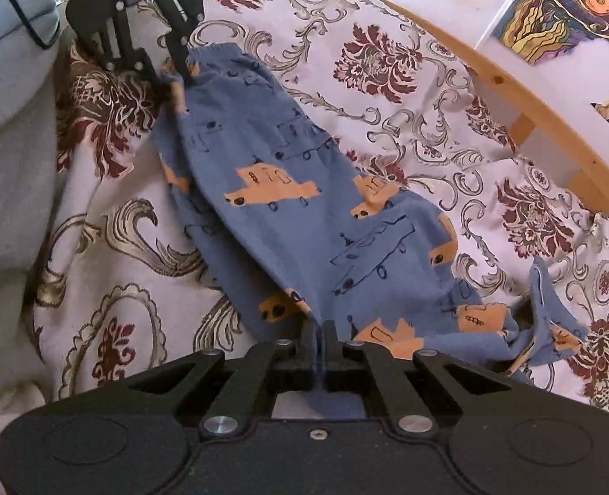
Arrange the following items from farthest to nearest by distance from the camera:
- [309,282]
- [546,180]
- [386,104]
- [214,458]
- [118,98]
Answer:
[546,180] → [386,104] → [118,98] → [309,282] → [214,458]

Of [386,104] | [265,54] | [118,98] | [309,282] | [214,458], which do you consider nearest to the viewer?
[214,458]

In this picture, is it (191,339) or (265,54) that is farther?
(265,54)

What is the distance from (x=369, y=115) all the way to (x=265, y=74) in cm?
17.8

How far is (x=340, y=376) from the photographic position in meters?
0.092

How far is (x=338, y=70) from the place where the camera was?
462mm

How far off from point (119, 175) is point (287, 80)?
0.275 metres

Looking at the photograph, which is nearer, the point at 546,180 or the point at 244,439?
the point at 244,439

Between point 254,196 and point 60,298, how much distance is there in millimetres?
149

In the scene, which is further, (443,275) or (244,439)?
(443,275)

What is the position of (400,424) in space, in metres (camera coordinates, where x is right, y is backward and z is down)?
(0.018, -0.054, 0.033)

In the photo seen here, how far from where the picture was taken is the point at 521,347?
20.9cm

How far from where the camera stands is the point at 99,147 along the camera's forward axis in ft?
0.603

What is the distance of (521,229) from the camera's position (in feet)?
1.320

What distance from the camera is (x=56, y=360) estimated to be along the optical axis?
4.75 inches

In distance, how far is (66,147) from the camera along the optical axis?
6.67 inches

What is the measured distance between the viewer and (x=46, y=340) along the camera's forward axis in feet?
0.398

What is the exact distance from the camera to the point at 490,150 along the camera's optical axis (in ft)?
1.700

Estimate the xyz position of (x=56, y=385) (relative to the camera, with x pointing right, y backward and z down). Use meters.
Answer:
(-0.118, -0.115, 0.065)

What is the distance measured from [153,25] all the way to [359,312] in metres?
0.349

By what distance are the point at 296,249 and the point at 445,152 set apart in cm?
39.3

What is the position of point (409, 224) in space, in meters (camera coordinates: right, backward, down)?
(0.085, -0.262, -0.019)

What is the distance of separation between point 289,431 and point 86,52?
11.88 inches
